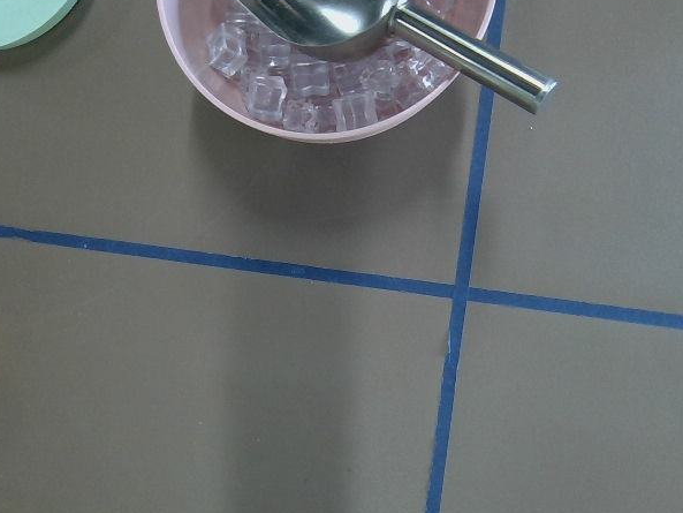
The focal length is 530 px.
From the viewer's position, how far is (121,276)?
0.41 m

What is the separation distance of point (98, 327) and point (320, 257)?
18.1 cm

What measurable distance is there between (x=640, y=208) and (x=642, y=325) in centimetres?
8.3

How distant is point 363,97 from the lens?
34.2 cm

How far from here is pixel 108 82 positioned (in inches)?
16.40

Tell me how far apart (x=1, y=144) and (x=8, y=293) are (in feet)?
0.39

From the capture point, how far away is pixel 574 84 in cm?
38.7

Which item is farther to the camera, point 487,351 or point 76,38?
point 76,38

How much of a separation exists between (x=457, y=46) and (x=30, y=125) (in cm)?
33.8

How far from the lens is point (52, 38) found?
1.384 ft

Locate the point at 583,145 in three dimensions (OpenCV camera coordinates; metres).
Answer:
(0.174, -0.080, 0.385)

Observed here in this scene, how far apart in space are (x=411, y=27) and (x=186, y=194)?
0.691ft

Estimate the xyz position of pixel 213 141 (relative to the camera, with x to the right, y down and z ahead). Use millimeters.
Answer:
(-98, -88, 408)

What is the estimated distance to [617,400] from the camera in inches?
14.82

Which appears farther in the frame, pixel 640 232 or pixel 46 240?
pixel 46 240

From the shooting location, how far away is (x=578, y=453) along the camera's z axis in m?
0.38

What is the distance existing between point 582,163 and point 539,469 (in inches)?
8.69

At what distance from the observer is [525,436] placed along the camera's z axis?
38.0 cm

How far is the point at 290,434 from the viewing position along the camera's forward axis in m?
0.39

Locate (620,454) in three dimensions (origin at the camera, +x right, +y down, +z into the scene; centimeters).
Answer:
(19.6, 13.9, 37.5)

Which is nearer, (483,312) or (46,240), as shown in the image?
(483,312)
